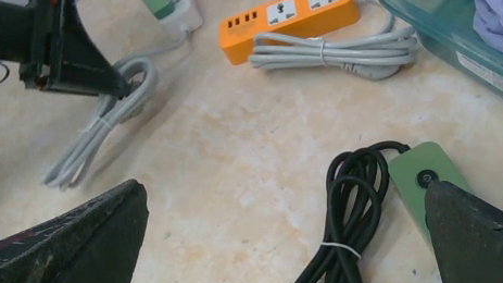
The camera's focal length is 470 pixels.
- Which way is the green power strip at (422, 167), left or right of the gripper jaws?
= right
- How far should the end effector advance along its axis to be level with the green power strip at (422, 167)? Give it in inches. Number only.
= 5.1
